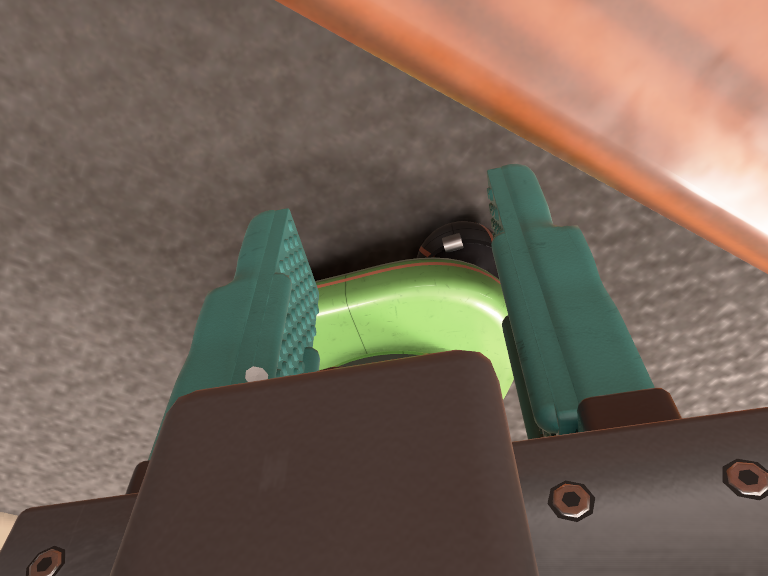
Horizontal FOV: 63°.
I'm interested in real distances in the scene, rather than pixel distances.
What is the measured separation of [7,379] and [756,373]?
1.78 m

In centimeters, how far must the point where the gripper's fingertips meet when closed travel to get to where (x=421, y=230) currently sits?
108.6

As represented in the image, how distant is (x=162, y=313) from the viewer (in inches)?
52.82

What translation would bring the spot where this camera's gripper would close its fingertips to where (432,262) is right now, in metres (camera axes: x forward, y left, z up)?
(0.881, -0.077, 0.029)

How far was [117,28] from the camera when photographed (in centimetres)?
98.6

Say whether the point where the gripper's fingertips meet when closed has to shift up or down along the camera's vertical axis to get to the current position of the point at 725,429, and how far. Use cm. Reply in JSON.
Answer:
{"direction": "down", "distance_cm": 2.9}

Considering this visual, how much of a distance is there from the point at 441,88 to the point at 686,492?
0.875 ft

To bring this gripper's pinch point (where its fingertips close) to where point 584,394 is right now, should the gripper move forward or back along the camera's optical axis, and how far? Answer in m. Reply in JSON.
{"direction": "back", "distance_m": 0.070}

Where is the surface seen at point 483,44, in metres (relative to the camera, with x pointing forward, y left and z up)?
(0.279, -0.045, 0.109)

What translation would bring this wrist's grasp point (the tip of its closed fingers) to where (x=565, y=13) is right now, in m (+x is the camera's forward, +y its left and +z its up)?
(0.115, -0.076, 0.106)

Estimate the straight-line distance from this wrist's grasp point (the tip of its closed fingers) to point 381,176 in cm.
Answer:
102.2

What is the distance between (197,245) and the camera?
1.24m

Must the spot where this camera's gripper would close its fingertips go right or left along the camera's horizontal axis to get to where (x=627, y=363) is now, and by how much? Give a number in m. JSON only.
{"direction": "right", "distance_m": 0.032}

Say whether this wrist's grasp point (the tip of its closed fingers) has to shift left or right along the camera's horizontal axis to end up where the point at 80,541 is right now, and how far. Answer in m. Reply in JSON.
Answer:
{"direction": "left", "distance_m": 0.040}

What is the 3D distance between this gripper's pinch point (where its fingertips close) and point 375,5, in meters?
0.15

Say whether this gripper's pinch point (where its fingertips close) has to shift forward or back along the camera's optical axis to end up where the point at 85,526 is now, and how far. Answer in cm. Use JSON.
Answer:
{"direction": "back", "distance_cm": 8.1}

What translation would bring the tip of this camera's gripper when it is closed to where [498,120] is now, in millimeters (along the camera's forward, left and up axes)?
(157, -54, 71)

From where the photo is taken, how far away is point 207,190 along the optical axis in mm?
1166

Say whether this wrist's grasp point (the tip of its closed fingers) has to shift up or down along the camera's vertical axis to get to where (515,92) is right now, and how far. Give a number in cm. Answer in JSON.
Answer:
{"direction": "up", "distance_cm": 7.9}

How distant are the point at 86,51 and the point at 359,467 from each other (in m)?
1.14
